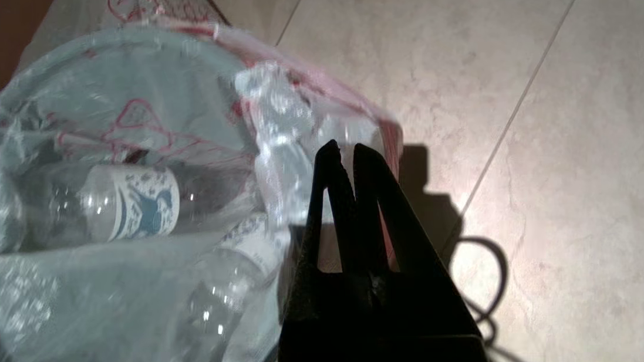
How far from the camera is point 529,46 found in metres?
0.43

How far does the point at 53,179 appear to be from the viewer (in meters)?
0.24

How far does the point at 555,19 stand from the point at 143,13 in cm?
45.3

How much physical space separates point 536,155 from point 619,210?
10.0 centimetres

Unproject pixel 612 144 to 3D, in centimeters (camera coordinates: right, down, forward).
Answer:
(31.5, -4.0, 40.5)

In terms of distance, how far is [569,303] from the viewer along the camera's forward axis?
0.40 m

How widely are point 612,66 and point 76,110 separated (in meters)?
0.52

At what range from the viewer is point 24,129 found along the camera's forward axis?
229 millimetres

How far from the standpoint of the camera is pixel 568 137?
1.360 ft

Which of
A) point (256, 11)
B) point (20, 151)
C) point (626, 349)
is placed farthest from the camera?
point (256, 11)

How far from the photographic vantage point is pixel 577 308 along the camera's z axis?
399mm

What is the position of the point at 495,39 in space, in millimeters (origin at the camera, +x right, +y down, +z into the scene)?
(205, -168, 441)

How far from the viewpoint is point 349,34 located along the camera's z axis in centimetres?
48.0

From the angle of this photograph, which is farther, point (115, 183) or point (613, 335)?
point (613, 335)

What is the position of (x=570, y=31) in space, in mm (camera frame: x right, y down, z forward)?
(285, -171, 426)

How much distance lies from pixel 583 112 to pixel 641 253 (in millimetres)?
159

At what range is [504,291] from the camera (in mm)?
417

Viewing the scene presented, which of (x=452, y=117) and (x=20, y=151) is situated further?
(x=452, y=117)

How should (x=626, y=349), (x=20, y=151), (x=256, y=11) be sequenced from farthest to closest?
(x=256, y=11) → (x=626, y=349) → (x=20, y=151)

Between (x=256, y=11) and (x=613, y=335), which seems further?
(x=256, y=11)

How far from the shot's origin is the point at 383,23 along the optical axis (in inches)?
18.56

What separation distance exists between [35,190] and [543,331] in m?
0.48

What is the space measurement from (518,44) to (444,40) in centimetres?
8.3
